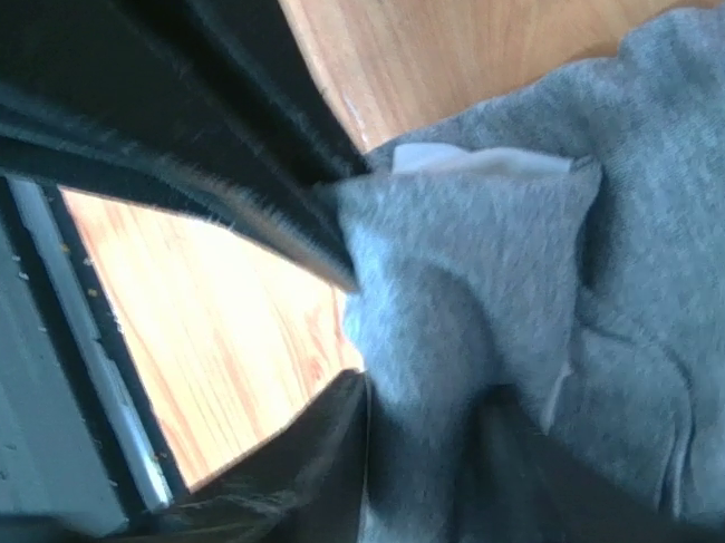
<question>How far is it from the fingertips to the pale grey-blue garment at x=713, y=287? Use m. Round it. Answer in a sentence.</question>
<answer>The gap is 0.06 m.</answer>
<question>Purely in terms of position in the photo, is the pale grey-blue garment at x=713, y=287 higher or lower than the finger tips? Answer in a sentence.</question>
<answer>The pale grey-blue garment at x=713, y=287 is higher in the photo.</answer>
